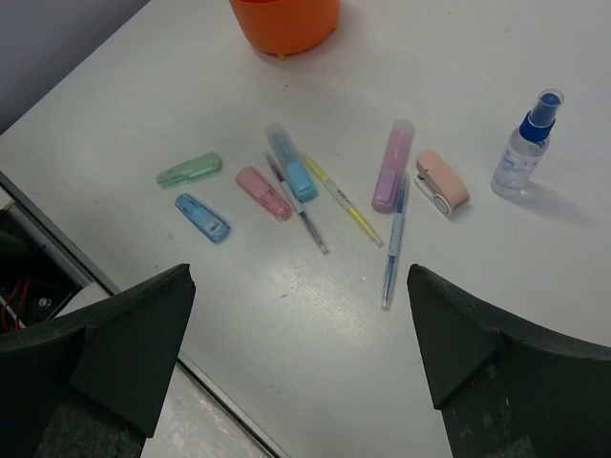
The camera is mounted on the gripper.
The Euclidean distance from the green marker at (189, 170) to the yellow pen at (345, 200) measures 20.4 centimeters.
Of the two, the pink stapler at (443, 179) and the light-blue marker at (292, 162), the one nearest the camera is the pink stapler.
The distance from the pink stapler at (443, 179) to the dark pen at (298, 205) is 15.8 centimeters.
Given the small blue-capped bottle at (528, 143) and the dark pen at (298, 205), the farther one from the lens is the dark pen.
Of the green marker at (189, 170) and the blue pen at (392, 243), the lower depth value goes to the blue pen.
